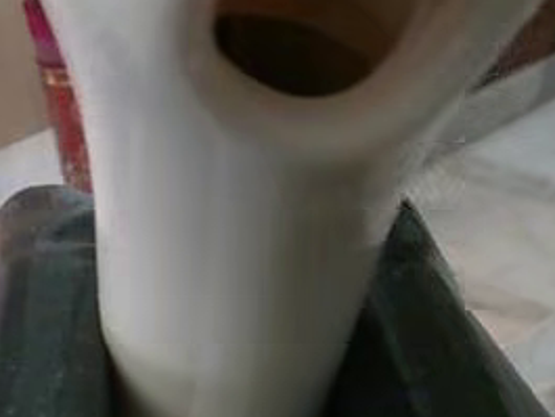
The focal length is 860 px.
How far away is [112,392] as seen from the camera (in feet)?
0.227

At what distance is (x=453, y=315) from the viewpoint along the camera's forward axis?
73 millimetres

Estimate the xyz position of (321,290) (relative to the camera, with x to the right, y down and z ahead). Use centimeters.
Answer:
(0.3, 0.6, 6.4)

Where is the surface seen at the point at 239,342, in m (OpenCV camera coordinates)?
(-0.003, 0.010, 0.063)

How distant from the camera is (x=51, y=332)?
0.066 metres

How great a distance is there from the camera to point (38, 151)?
1.303 meters

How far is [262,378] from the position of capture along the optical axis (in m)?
0.067

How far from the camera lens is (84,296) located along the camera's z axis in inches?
2.74

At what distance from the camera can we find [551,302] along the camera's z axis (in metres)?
1.068

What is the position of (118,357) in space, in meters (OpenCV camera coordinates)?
(-0.013, 0.012, 0.068)

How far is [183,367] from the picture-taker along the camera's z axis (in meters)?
0.065

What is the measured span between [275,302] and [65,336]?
0.017m

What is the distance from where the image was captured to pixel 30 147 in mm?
1314
